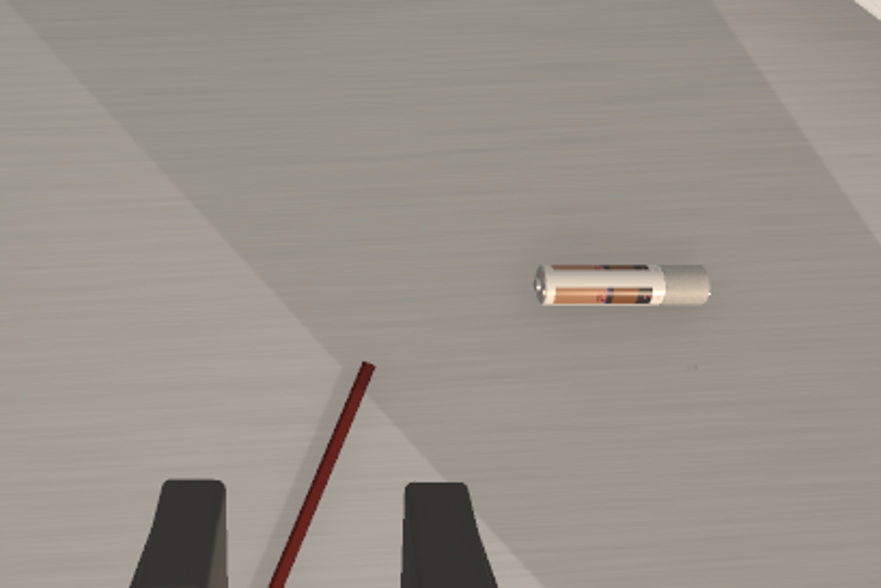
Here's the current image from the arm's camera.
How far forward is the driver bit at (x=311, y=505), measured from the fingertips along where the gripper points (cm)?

approx. 8.6 cm

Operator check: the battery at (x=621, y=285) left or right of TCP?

right

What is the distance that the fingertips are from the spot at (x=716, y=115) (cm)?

approx. 18.7 cm

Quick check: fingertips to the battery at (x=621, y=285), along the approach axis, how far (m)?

approx. 0.110 m

